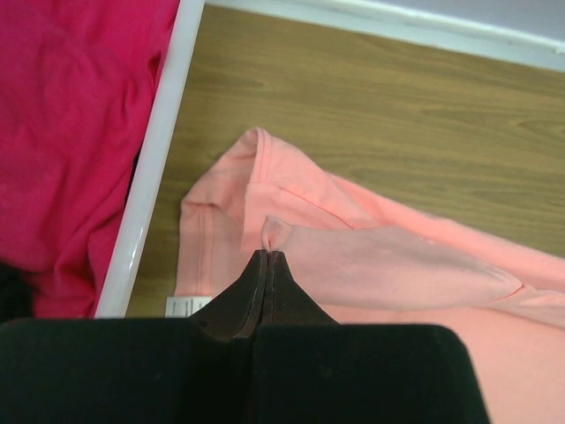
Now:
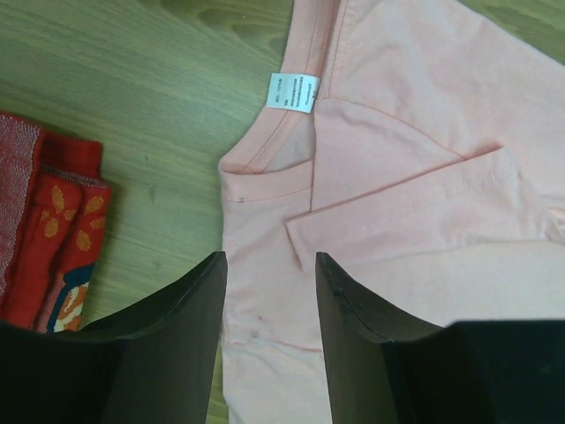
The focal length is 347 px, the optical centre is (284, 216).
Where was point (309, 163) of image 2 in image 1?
out of view
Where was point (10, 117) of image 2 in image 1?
out of view
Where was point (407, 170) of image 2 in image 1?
out of view
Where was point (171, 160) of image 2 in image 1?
out of view
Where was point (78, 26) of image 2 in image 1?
out of view
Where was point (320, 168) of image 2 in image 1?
out of view
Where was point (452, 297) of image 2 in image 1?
out of view
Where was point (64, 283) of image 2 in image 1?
out of view
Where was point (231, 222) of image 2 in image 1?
out of view
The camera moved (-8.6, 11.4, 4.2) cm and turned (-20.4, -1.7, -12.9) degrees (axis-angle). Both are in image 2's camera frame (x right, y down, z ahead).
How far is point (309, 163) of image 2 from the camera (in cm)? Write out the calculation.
Same point in image 1: out of view, so can't triangulate
Depth by eye ≈ 26.2 cm
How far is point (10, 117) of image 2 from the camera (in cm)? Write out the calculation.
Same point in image 1: out of view, so can't triangulate
Depth by eye ≈ 20.2 cm
